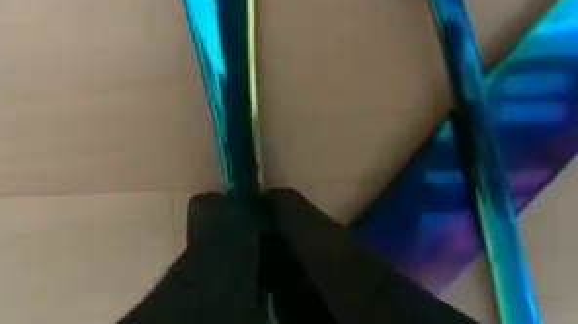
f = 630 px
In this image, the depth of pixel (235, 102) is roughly 98 millimetres.
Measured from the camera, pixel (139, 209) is 106 millimetres away.
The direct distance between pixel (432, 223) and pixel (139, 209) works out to 48 millimetres.
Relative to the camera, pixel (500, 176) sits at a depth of 102 millimetres.
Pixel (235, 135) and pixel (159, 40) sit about 19 millimetres from each other.
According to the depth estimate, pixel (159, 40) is 97 millimetres from the camera.
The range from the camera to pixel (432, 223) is 104 millimetres.
